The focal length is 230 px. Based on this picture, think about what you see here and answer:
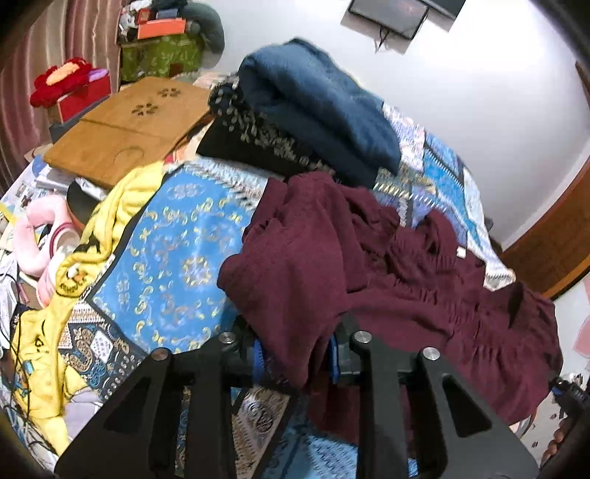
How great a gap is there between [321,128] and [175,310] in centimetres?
24.5

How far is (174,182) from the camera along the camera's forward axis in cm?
22.5

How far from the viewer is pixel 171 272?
0.192 metres

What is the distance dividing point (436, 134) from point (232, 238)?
158.7cm

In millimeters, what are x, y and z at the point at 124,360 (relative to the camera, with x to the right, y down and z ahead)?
(-162, 116, 145)

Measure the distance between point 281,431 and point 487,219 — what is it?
75.02 inches

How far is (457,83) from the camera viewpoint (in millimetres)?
883

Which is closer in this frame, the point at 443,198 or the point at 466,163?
the point at 443,198

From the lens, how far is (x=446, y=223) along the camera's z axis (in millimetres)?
268

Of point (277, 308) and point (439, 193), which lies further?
point (439, 193)

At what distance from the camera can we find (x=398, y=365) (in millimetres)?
63

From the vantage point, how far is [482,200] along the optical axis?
141.5 centimetres

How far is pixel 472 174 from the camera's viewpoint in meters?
1.303

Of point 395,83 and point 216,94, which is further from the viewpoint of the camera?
point 395,83

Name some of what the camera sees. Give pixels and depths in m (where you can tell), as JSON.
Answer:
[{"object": "wooden board", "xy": [125, 129], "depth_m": 0.370}, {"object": "yellow cloth", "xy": [91, 252]}, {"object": "blue patterned bedspread", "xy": [177, 251], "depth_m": 0.200}, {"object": "large maroon garment", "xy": [332, 251]}]

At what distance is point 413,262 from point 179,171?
0.286 meters

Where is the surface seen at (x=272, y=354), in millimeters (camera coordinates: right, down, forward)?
(-9, 45, 80)

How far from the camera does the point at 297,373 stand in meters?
0.075
